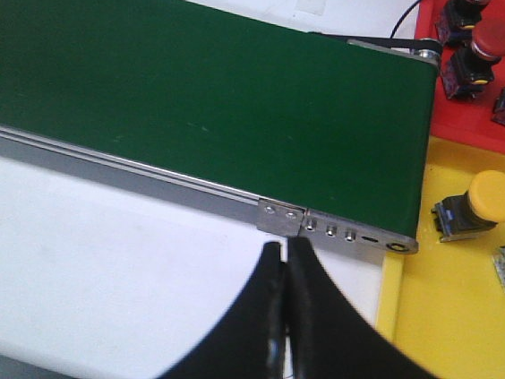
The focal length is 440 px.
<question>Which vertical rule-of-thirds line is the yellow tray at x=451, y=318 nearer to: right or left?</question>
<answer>right</answer>
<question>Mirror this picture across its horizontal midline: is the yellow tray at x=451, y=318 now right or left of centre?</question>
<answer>right</answer>
